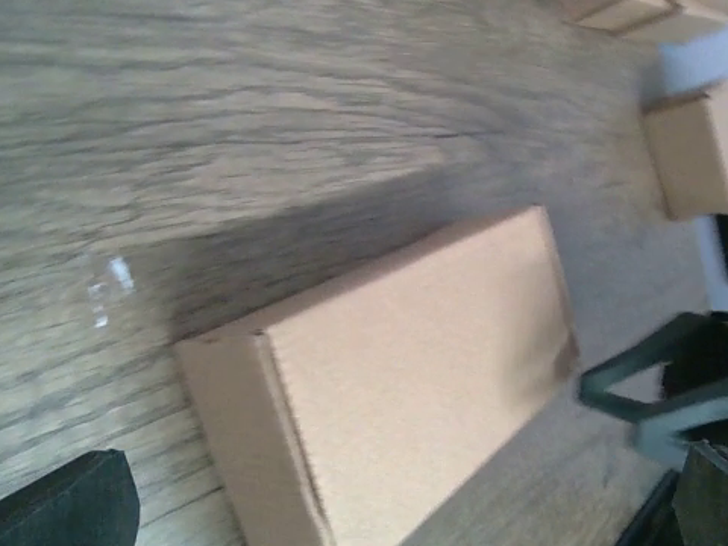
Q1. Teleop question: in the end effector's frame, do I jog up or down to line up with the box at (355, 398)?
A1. Down.

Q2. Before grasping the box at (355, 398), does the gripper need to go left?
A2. Yes.

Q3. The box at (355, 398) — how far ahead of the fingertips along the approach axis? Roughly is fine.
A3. About 9 cm.

